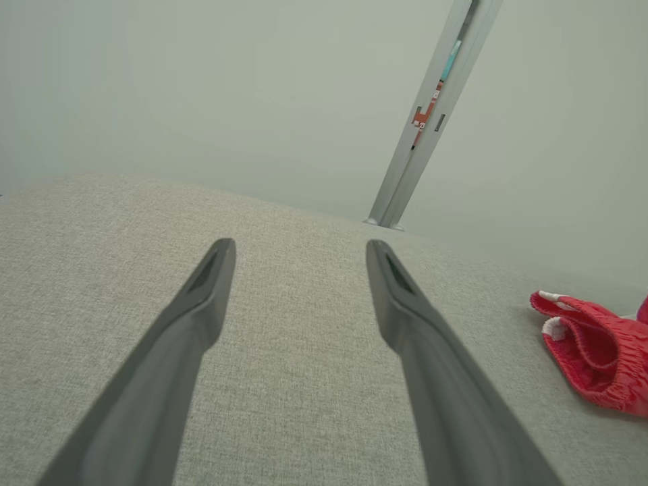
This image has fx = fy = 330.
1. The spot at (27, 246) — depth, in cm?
The spot at (27, 246) has a depth from the camera of 24.9 cm.
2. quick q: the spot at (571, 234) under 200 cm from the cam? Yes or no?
yes
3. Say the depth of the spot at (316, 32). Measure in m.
The distance from the camera to the spot at (316, 32) is 0.586 m.
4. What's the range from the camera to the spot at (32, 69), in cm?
In camera coordinates, the spot at (32, 69) has a depth of 58.0 cm.
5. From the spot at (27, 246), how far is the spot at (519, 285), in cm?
The Euclidean distance from the spot at (27, 246) to the spot at (519, 285) measures 52.4 cm.
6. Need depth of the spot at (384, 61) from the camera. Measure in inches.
The spot at (384, 61) has a depth from the camera of 24.3 in.
